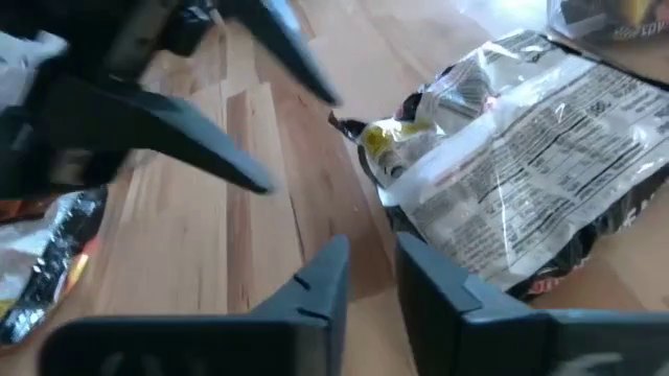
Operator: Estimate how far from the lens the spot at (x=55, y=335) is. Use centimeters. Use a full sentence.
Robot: The spot at (x=55, y=335) is at a depth of 3.5 cm.
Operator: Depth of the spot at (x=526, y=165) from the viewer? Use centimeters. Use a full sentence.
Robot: The spot at (x=526, y=165) is at a depth of 13.9 cm.
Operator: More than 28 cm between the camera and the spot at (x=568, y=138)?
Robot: no
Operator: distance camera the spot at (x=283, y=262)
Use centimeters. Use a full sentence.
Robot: As far as I can tell, the spot at (x=283, y=262) is 18.4 cm from the camera.
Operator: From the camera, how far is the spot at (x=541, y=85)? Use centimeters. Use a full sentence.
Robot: The photo places the spot at (x=541, y=85) at a depth of 15.4 cm.
